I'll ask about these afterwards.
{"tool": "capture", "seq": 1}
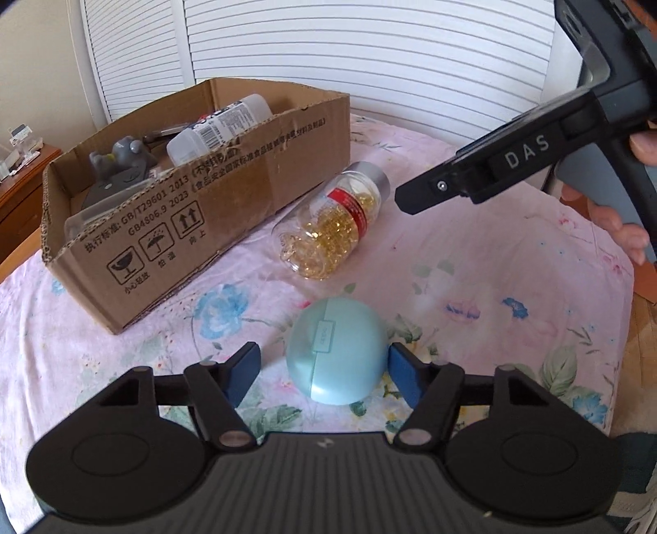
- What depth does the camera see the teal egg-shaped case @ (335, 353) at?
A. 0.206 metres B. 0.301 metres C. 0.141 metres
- C
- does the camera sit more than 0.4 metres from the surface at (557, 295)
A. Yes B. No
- B
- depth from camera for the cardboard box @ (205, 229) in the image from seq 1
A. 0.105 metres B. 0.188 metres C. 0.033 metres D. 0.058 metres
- B
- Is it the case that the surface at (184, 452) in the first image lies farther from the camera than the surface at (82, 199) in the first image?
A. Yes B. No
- B
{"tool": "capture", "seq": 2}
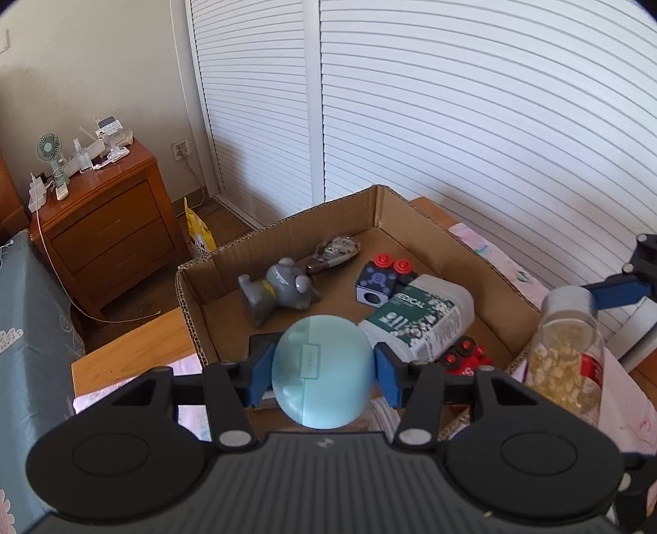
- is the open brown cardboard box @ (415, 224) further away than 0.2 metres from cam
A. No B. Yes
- B
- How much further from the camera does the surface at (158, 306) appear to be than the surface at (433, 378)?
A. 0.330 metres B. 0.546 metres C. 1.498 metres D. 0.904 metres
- D
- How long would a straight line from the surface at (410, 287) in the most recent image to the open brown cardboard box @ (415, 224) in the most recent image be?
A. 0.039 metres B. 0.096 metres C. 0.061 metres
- B
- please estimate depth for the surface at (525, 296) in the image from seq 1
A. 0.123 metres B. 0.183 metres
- B
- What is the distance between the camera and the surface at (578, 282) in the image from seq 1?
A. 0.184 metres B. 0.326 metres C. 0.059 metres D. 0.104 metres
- A
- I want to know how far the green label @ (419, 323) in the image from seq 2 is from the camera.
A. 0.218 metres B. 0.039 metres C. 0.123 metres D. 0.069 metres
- A
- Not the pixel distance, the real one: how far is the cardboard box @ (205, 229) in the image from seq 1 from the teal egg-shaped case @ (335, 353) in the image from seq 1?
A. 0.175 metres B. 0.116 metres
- B
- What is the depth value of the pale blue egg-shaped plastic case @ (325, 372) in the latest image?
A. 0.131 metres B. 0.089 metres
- A
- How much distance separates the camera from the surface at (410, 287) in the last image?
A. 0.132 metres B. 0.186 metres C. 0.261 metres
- C
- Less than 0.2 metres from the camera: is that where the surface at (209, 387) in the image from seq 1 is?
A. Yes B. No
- A
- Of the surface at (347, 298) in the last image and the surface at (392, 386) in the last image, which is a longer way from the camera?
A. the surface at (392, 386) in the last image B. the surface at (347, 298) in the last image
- B
